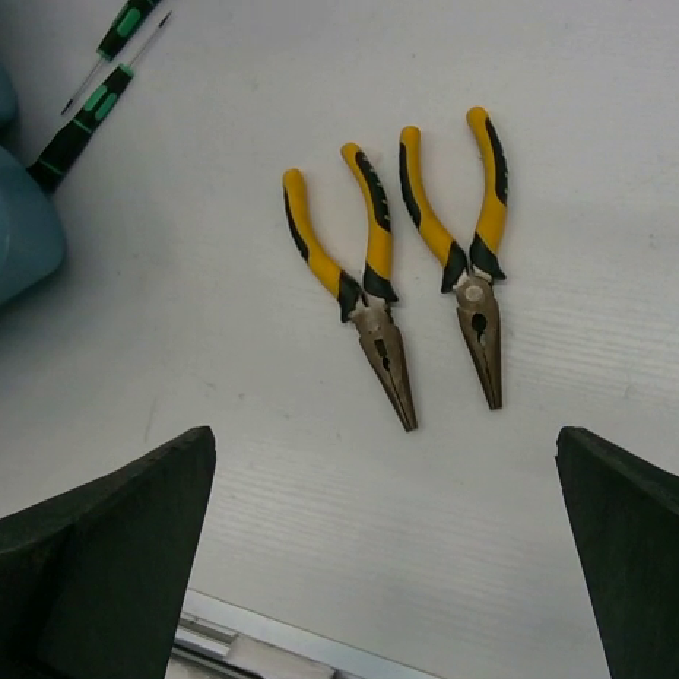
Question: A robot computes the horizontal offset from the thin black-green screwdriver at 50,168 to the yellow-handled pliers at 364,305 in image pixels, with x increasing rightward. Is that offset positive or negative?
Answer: positive

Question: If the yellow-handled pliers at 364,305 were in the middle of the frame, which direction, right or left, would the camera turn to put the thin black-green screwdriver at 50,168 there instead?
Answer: left

